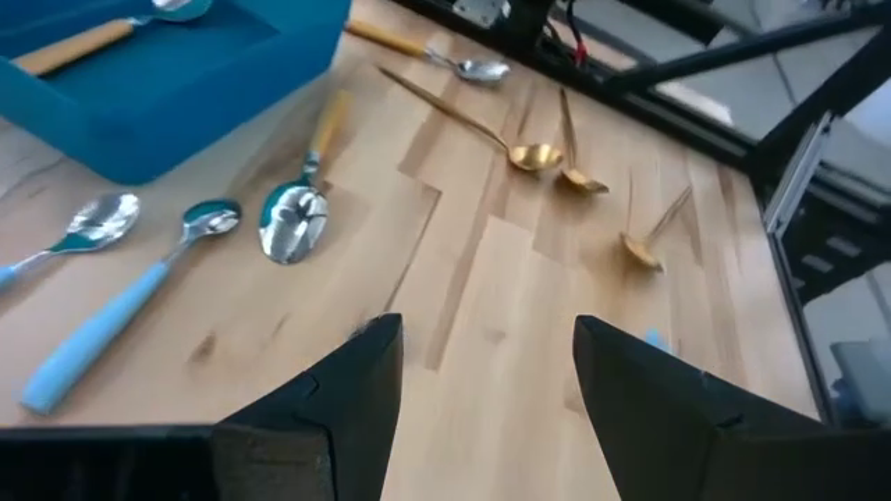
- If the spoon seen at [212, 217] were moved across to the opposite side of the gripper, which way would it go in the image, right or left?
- Right
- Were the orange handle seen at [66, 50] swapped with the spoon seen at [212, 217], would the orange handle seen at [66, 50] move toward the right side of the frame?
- Yes
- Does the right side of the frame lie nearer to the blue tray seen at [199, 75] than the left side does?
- No
